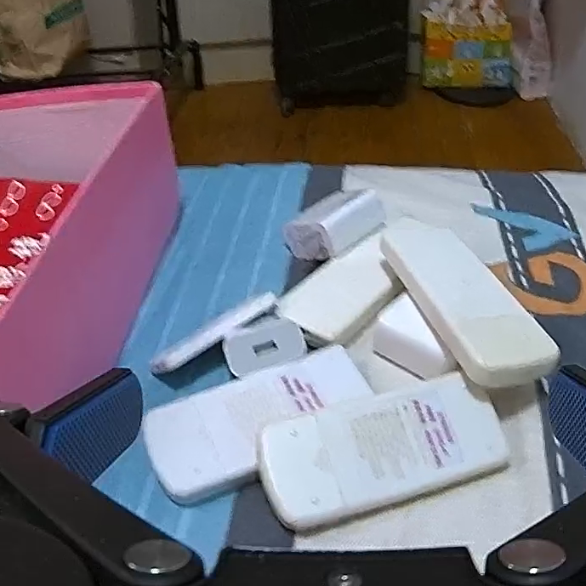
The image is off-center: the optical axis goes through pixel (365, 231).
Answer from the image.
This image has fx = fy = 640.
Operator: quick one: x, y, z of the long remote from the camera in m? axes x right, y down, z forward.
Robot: 0.064, 0.042, 0.333
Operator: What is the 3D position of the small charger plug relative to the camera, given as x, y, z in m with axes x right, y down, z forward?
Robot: -0.044, 0.063, 0.334
